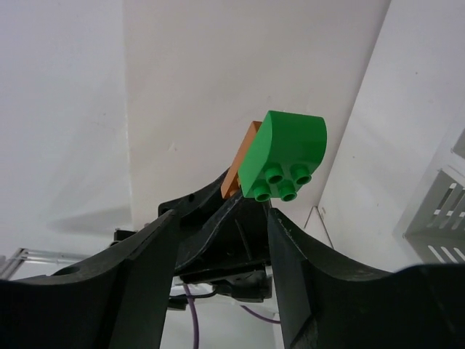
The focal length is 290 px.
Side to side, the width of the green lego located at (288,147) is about 3.4 cm.
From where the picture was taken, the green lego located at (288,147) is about 13.4 cm away.
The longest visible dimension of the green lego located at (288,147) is 5.2 cm.
